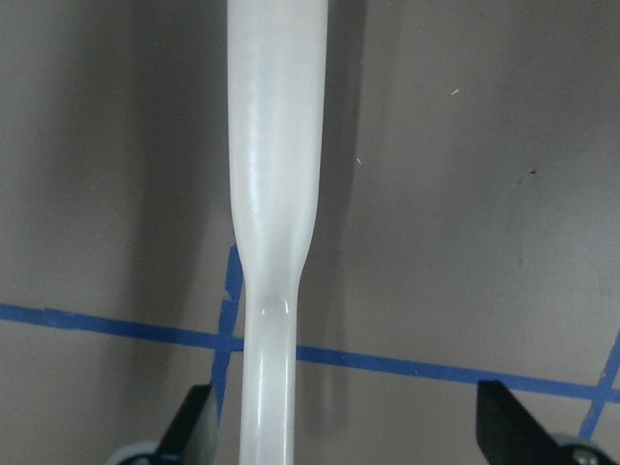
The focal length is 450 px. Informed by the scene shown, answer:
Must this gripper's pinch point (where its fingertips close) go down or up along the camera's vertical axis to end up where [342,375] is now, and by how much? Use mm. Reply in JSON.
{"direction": "down", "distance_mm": 29}

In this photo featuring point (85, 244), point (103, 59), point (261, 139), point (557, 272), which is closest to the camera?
point (261, 139)

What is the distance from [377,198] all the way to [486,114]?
0.238ft

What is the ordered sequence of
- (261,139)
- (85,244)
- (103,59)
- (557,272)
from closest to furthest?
(261,139) < (103,59) < (85,244) < (557,272)

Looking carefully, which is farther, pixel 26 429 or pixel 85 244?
pixel 26 429

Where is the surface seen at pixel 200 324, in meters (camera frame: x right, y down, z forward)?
(-0.067, 0.055, 0.259)

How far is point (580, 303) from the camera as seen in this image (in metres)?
0.27

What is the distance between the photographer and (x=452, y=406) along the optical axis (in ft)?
0.93

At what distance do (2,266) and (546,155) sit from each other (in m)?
0.30

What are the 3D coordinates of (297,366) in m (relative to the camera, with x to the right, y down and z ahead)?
(-0.011, 0.083, 0.271)

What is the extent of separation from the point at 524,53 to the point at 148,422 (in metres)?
0.30

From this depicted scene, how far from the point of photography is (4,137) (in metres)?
0.23

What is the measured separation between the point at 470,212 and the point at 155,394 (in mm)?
215

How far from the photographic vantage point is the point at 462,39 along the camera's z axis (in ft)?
0.75

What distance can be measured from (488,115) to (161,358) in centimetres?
23.0

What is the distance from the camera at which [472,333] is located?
0.27 meters

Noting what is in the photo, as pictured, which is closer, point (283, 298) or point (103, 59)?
point (283, 298)

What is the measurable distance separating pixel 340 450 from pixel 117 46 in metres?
0.27

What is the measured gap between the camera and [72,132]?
0.23 meters

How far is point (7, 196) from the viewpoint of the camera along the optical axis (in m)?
0.23

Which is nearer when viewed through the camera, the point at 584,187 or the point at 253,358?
the point at 253,358

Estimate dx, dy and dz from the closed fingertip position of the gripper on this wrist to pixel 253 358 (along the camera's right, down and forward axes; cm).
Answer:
(-3.8, -0.4, 3.6)

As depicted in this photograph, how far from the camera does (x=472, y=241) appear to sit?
257mm

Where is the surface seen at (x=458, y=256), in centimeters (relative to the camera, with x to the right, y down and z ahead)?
(8.3, 1.5, 25.9)

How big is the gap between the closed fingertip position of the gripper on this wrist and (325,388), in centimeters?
12.2

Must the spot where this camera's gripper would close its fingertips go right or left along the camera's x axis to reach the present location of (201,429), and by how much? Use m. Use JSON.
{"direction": "left", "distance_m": 0.043}

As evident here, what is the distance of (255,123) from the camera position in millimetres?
178
